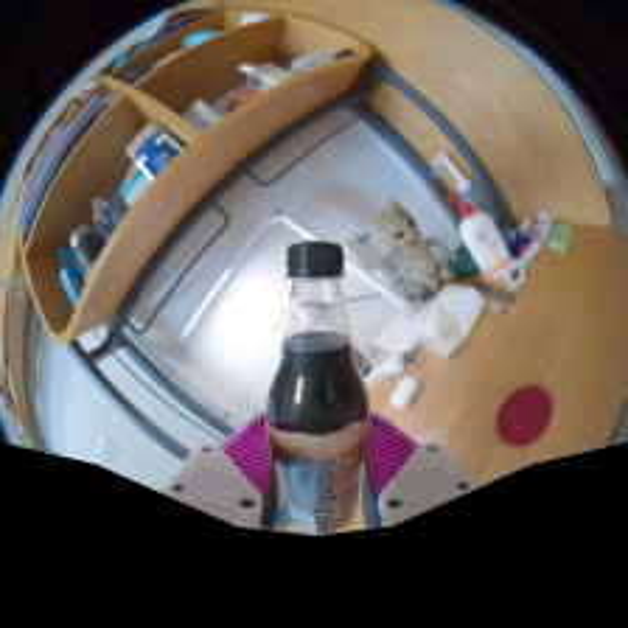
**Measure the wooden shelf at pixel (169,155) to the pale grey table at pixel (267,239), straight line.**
304 mm

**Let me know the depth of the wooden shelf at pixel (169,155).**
260 mm

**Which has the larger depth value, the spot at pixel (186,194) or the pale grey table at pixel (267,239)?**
The pale grey table at pixel (267,239)

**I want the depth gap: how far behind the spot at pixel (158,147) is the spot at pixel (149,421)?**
96 mm

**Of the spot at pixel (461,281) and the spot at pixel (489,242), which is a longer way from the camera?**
The spot at pixel (461,281)

